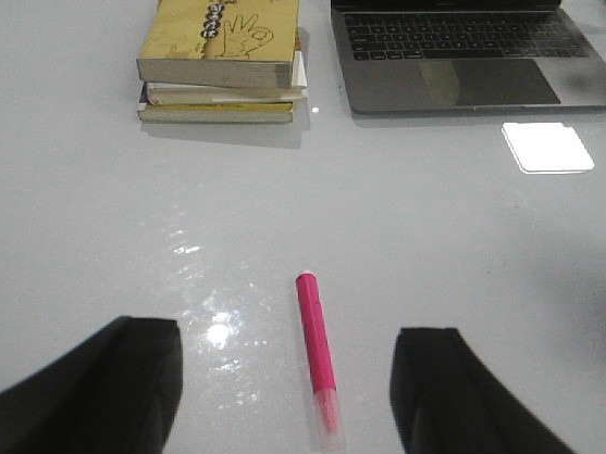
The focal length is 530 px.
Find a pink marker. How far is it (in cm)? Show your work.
Position in the image: (330, 424)
Edges: (304, 273), (334, 450)
Size in the image = √((334 - 304)² + (450 - 273)²) = 180 px
Real size ≈ 12.7 cm
Depth = focal length · real size / size in the image = 530 · 12.7 / 180 = 37.4 cm
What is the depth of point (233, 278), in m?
0.42
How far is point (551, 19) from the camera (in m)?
0.68
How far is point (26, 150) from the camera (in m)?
0.50
